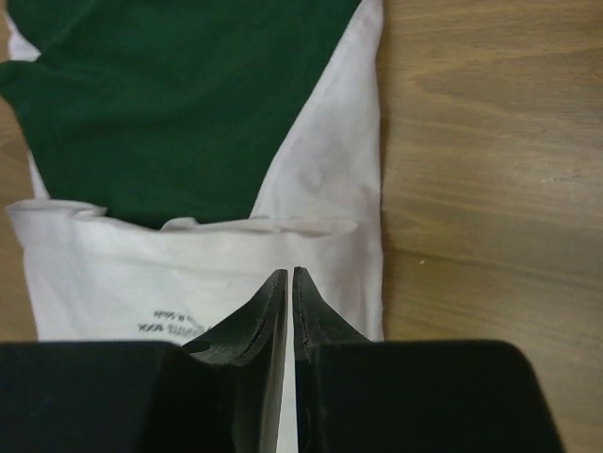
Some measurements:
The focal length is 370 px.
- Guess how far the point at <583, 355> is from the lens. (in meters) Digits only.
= 0.173
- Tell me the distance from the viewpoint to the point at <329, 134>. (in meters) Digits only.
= 0.183
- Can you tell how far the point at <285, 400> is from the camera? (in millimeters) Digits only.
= 51
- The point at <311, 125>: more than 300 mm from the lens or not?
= no
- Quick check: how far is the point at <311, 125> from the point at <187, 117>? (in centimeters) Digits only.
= 9.0
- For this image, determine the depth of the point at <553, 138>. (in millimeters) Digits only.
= 166
